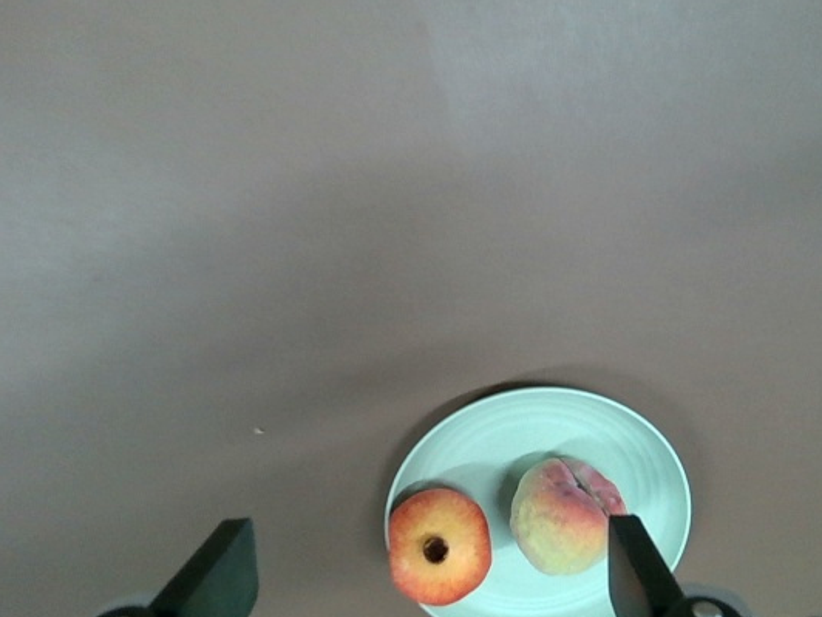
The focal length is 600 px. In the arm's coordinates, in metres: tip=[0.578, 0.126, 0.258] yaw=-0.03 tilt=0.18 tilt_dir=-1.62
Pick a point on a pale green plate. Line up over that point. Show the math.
Pale green plate: at (493, 438)
Going straight down, the gripper lands at: (453, 288)
Gap right in the picture ≈ 0.027 m
Gap up in the picture ≈ -0.112 m
Picture right, in the arm's axes = (cos(yaw), sin(yaw)) = (cos(-0.03), sin(-0.03)) = (1.000, -0.030)
Picture up, in the arm's axes = (-sin(yaw), cos(yaw)) = (0.030, 1.000)
Move = gap right × picture right + gap up × picture up = 0.027 × (1.000, -0.030) + (-0.112) × (0.030, 1.000) = (0.024, -0.113) m
Goal = tip + move = (0.578, 0.126) + (0.024, -0.113) = (0.602, 0.013) m
Distance to move = √(0.024² + (-0.113)²) = 0.116 m
Lined up to begin with (within 0.02 m)? 0.116 ≥ 0.02, so no
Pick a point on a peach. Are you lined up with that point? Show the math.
Peach: at (566, 500)
Going straight down, the gripper lands at: (453, 288)
Gap right in the picture ≈ 0.073 m
Gap up in the picture ≈ -0.132 m
Picture right, in the arm's axes = (cos(yaw), sin(yaw)) = (cos(-0.03), sin(-0.03)) = (1.000, -0.030)
Picture up, in the arm's axes = (-sin(yaw), cos(yaw)) = (0.030, 1.000)
Move = gap right × picture right + gap up × picture up = 0.073 × (1.000, -0.030) + (-0.132) × (0.030, 1.000) = (0.069, -0.134) m
Goal = tip + move = (0.578, 0.126) + (0.069, -0.134) = (0.647, -0.008) m
Distance to move = √(0.069² + (-0.134)²) = 0.151 m
Lined up (within 0.02 m)? 0.151 ≥ 0.02, so no
